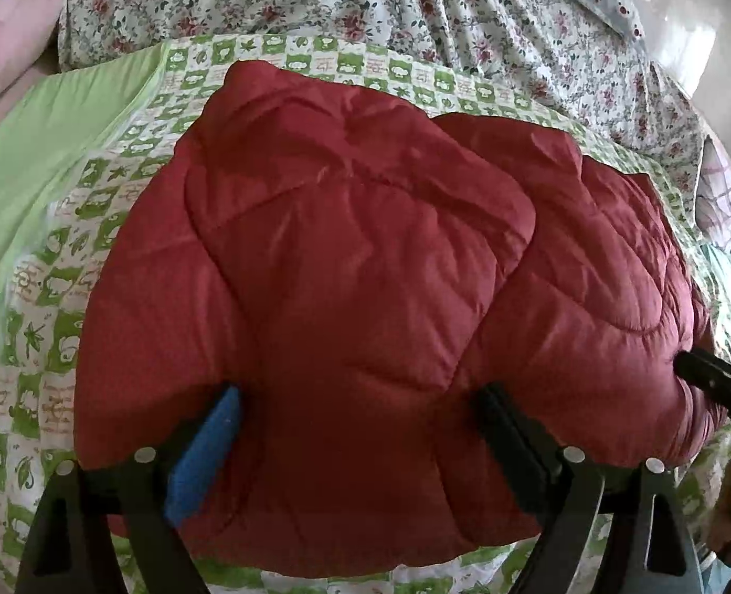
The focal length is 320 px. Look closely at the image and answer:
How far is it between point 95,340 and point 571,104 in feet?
2.592

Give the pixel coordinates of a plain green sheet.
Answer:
[24,165]

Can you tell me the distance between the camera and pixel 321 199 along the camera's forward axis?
117 mm

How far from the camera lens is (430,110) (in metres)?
0.421

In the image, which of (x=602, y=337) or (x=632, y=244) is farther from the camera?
(x=632, y=244)

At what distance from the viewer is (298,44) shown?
0.375m

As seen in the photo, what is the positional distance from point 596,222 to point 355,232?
13.4cm

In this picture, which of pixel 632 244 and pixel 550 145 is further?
pixel 550 145

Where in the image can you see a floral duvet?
(374, 8)

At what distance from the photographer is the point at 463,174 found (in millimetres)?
141

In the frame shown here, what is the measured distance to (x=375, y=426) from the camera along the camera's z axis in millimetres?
93

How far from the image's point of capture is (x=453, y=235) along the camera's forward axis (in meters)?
0.122

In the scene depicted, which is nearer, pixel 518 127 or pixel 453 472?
pixel 453 472

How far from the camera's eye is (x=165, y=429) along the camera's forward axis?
84mm

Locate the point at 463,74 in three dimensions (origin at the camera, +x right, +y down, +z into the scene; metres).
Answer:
(0.172, -0.389, 0.452)

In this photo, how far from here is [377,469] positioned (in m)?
0.090

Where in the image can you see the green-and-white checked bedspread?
(60,290)

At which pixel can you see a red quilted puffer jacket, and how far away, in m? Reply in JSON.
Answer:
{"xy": [364, 280], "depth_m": 0.105}

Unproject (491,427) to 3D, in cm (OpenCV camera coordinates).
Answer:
(3.9, 4.0, 8.8)

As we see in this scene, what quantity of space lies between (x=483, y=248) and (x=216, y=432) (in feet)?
0.376
